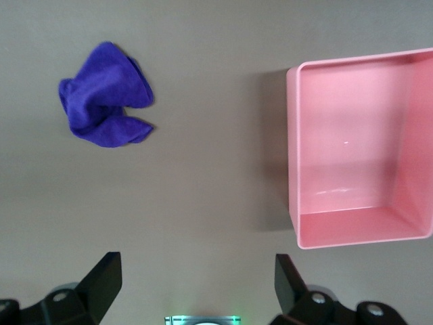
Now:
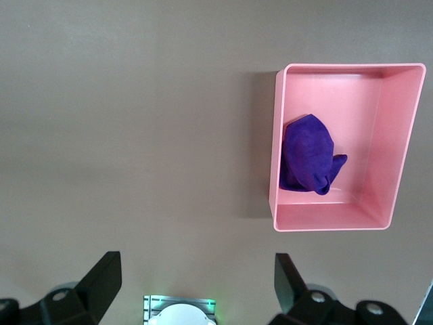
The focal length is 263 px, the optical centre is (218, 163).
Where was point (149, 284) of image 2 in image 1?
[169, 305]
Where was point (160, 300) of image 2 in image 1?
[182, 320]
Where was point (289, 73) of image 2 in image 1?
[302, 71]
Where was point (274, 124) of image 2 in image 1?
[288, 125]
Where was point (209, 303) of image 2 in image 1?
[234, 319]
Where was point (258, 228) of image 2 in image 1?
[279, 240]
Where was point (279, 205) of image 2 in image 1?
[301, 215]
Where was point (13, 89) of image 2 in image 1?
[1, 118]
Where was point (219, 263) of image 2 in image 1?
[241, 278]
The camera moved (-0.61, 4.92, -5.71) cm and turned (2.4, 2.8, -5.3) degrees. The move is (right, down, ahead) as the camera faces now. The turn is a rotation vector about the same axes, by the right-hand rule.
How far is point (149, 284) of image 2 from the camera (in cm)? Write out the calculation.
In image 1: (169, 305)
Lens distortion: small
Corrected for the turn = (169, 305) rotated by (-2.4, -2.8, 5.3) degrees = (140, 315)
Parallax in y = 315 − 284 = 31 px
Pixels from centre = 315 − 163 = 152 px
Depth = (focal length × move down − pixels from centre × move ahead) ÷ parallax = (263 × 4.92 − 152 × (-5.71)) ÷ 31 = (1293.96 − (-867.92)) ÷ 31 = 2161.88 ÷ 31 = 69.7 cm
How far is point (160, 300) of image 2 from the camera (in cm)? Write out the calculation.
In image 1: (182, 320)
Lens distortion: small
Corrected for the turn = (182, 320) rotated by (-2.4, -2.8, 5.3) degrees = (152, 332)
Parallax in y = 332 − 300 = 32 px
Pixels from centre = 332 − 163 = 169 px
Depth = (focal length × move down − pixels from centre × move ahead) ÷ parallax = (263 × 4.92 − 169 × (-5.71)) ÷ 32 = (1293.96 − (-964.99)) ÷ 32 = 2258.95 ÷ 32 = 70.6 cm
